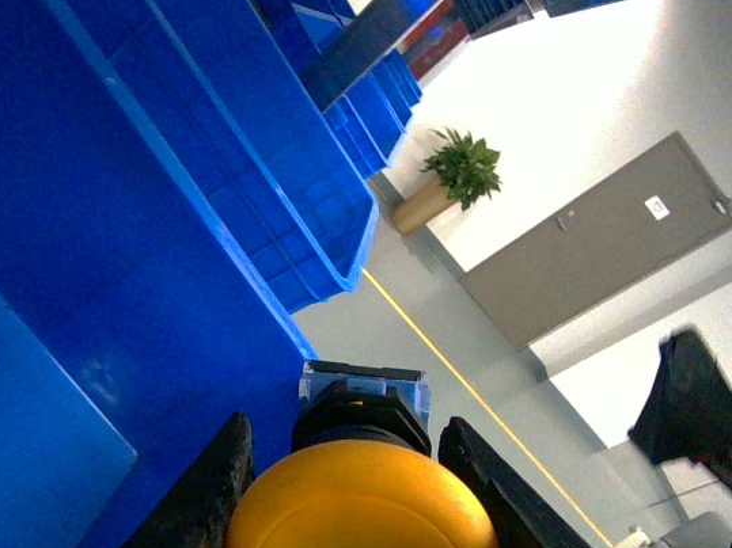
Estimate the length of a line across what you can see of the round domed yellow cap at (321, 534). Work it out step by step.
True size ≈ 3.6 cm
Opposite edges: (228, 534), (495, 534)
Size in the image = 495 - 228 = 267 px
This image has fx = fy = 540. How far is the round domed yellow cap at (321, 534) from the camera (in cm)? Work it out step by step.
Distance from the camera = focal length × true size / size in the image = 540 × 3.6 / 267 = 7.3 cm
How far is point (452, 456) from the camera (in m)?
0.093
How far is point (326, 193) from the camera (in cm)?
78.2
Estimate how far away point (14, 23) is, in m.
0.290
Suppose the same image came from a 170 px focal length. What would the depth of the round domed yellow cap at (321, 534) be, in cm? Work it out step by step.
Distance from the camera = focal length × true size / size in the image = 170 × 3.6 / 267 = 2.3 cm
